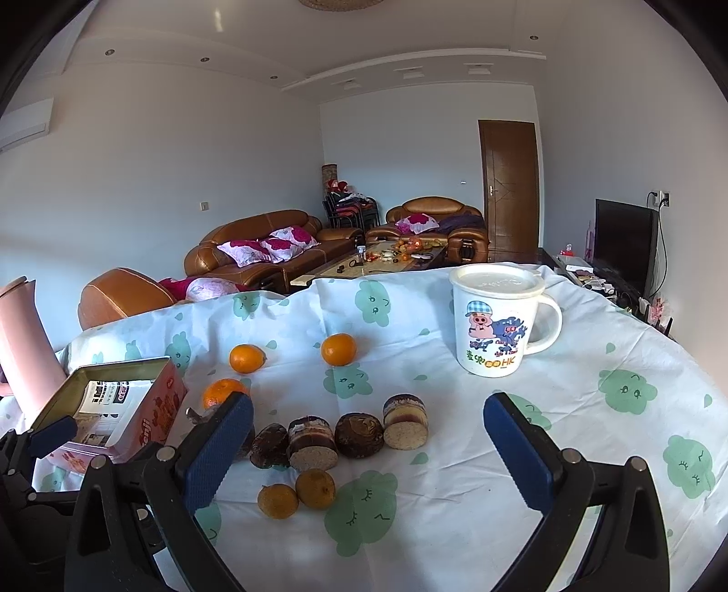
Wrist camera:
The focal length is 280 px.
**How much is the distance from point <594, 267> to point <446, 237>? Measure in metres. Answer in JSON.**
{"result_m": 1.87}

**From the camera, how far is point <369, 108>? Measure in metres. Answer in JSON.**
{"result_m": 3.66}

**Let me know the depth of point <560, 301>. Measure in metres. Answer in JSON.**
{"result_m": 0.30}

